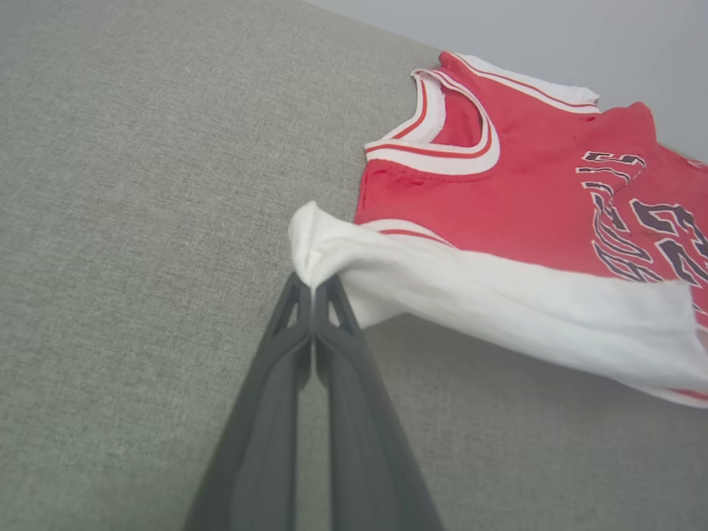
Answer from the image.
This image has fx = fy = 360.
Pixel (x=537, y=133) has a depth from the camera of twelve inches.
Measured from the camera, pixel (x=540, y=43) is twenty-two inches away.
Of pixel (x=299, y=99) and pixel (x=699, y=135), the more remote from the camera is pixel (x=699, y=135).
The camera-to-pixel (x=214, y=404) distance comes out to five inches.
